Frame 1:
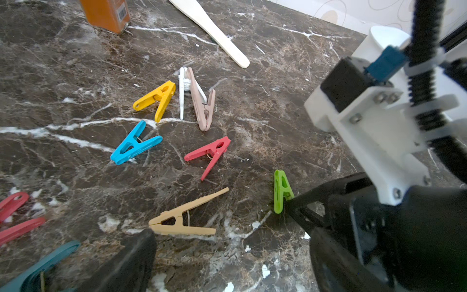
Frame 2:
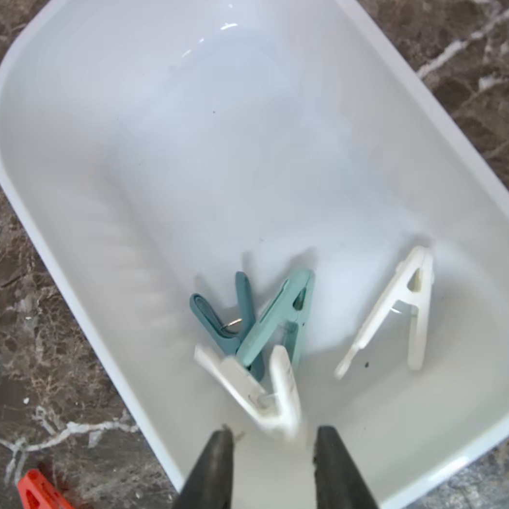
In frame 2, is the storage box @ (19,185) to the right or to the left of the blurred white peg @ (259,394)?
left
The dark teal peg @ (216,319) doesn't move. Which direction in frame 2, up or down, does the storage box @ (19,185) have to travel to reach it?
down
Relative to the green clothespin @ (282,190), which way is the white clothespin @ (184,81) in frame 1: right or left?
left
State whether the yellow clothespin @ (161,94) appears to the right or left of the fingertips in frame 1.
left
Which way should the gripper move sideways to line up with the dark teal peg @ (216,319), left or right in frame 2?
left
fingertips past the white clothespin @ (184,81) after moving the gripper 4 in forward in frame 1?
no
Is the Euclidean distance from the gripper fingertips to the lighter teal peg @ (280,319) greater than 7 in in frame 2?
no
